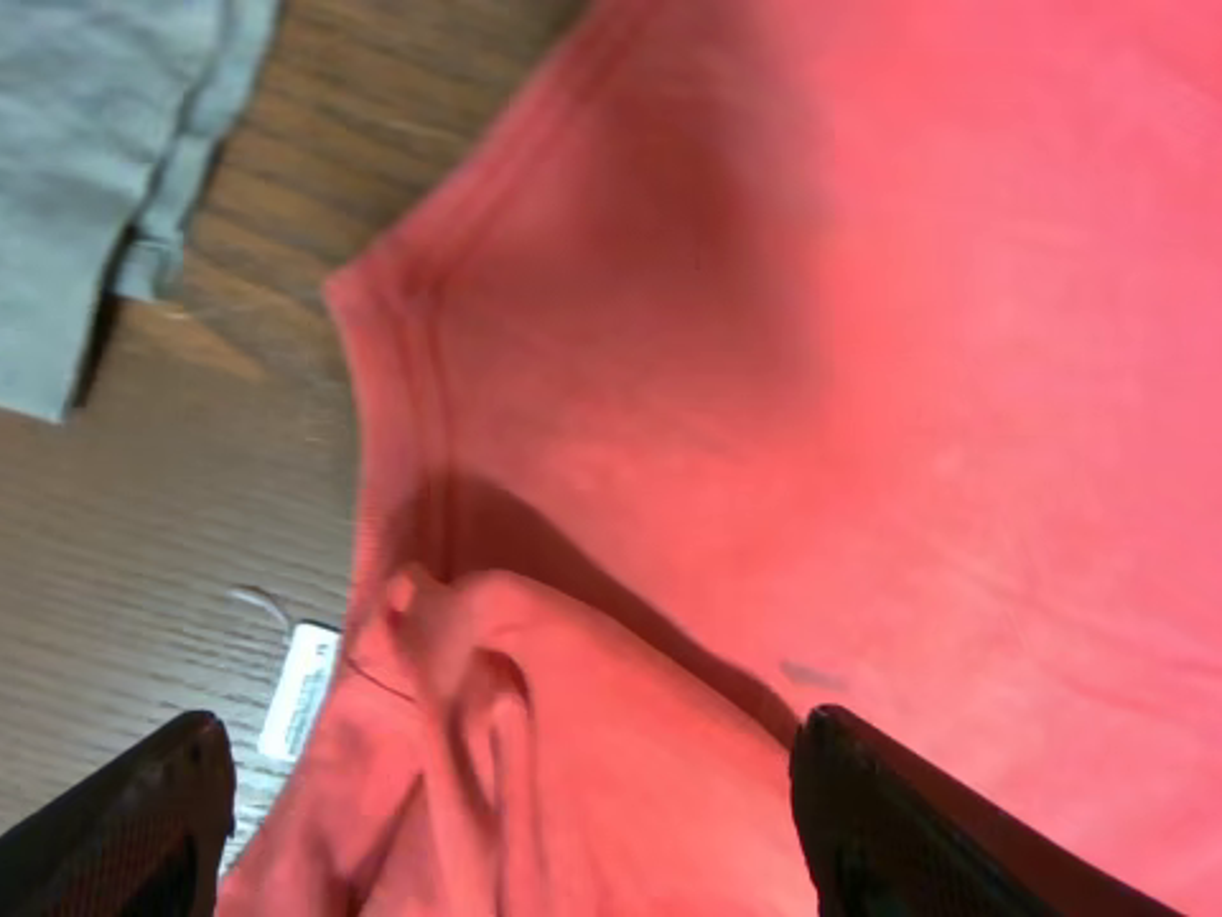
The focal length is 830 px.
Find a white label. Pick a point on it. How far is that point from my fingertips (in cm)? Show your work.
Where the fingertips would meet: pixel (508, 752), depth ≈ 9.5 cm
White label: pixel (314, 645), depth ≈ 19.5 cm
Forward = object depth - fingertip depth = 19.5 - 9.5 = 10.0 cm
Right of the fingertips ≈ -4.7 cm
Down from the fingertips ≈ 1.0 cm
Straight-line distance = √(forward² + right² + down²) = √(10.0² + (-4.7)² + 1.0²) = 11.1 cm
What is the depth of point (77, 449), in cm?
19.1
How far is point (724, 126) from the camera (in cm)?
20.7
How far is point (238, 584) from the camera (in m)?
0.19
